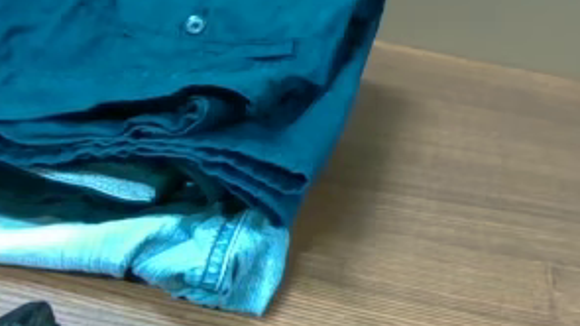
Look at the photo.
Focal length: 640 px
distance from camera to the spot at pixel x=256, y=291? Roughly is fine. about 0.32 meters
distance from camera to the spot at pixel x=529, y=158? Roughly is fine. about 0.46 meters
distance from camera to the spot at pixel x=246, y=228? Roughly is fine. about 0.32 meters
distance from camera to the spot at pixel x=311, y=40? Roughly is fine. about 0.38 meters
